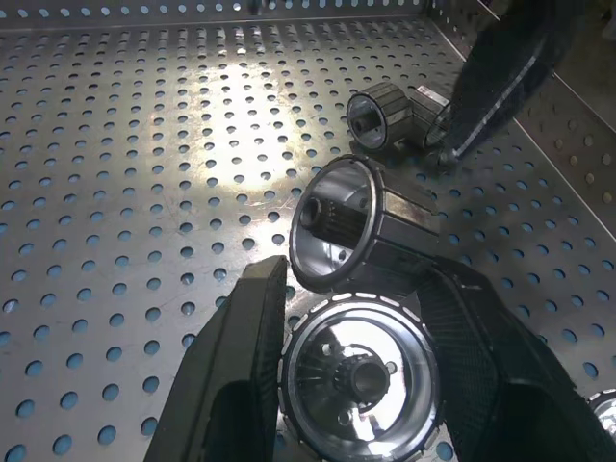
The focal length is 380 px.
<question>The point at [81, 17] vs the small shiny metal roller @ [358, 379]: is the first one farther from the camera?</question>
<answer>Yes.</answer>
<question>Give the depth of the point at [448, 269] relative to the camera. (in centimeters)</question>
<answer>About 9.3cm.</answer>
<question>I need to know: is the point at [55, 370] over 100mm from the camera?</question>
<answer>Yes.</answer>
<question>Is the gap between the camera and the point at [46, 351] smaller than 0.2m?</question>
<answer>Yes.</answer>
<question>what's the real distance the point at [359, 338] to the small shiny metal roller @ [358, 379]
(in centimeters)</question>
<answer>About 1.2cm.</answer>
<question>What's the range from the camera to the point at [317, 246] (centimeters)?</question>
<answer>About 10.4cm.</answer>
